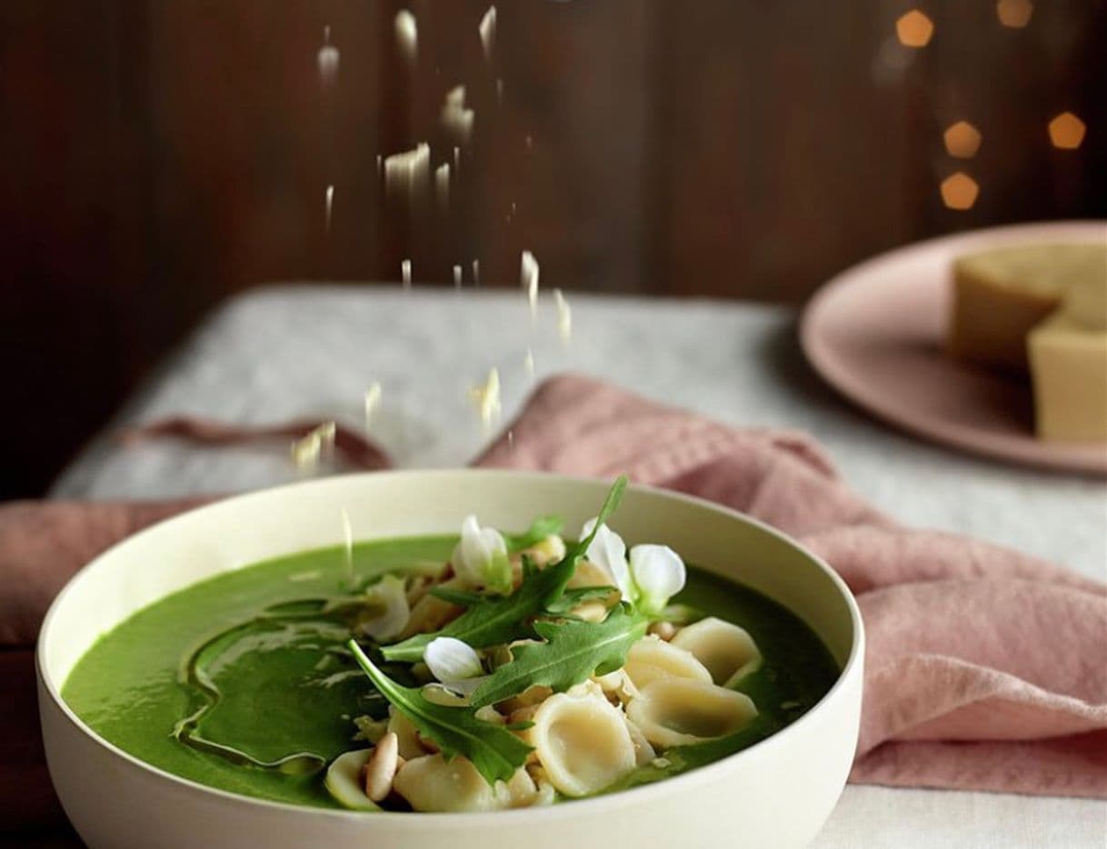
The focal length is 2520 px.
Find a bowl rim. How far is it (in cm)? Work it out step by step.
Position in the image: (513, 814)
Endpoints: (34, 654), (852, 667)
Apparent size = sqrt((852 - 34)**2 + (667 - 654)**2) = 818 px
Actual size ~ 15.8 cm
Depth = focal length * actual size / apparent size = 2520 * 15.8 / 818 = 48.7 cm
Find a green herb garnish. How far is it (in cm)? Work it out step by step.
Position in the image: (513, 605)
Endpoints: (390, 661), (624, 488)
Apparent size = sqrt((624 - 390)**2 + (661 - 488)**2) = 291 px
Actual size ~ 6.4 cm
Depth = focal length * actual size / apparent size = 2520 * 6.4 / 291 = 55.4 cm
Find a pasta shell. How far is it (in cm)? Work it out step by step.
Position in the image: (460, 786)
Endpoints: (393, 779), (537, 794)
Apparent size = sqrt((537 - 393)**2 + (794 - 779)**2) = 145 px
Actual size ~ 2.9 cm
Depth = focal length * actual size / apparent size = 2520 * 2.9 / 145 = 50.4 cm
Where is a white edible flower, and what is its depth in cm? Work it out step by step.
Position in the image: (641, 571)
Endpoints: (580, 532), (675, 594)
Apparent size = sqrt((675 - 580)**2 + (594 - 532)**2) = 113 px
Actual size ~ 2.5 cm
Depth = focal length * actual size / apparent size = 2520 * 2.5 / 113 = 55.8 cm
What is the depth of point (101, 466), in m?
0.822
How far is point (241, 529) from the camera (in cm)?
63.2
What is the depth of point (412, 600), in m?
0.595
